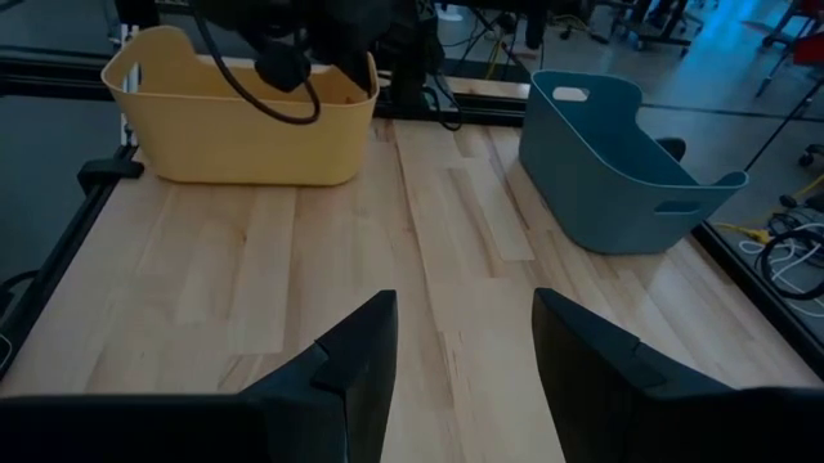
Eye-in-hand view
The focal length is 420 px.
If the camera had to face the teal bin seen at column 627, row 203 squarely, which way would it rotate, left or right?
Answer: right
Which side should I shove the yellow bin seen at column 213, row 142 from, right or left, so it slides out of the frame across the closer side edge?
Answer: right
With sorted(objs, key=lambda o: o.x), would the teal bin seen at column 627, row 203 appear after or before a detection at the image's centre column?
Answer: after
